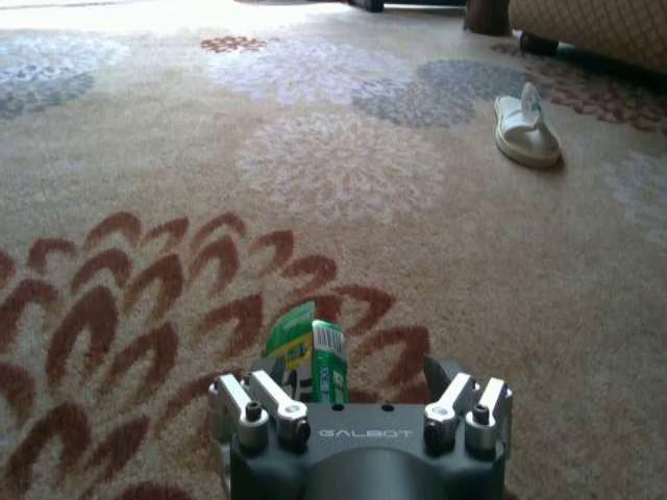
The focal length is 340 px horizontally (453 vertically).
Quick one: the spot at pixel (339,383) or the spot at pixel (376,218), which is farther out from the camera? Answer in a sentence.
Given the spot at pixel (376,218) and the spot at pixel (339,383), the farther one from the lens is the spot at pixel (376,218).

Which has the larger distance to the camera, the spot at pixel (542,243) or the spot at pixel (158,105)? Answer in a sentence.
Looking at the spot at pixel (542,243) and the spot at pixel (158,105), the one further back is the spot at pixel (158,105).

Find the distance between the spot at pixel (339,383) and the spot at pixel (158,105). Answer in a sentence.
From the spot at pixel (339,383) to the spot at pixel (158,105) it is 63.4 cm.

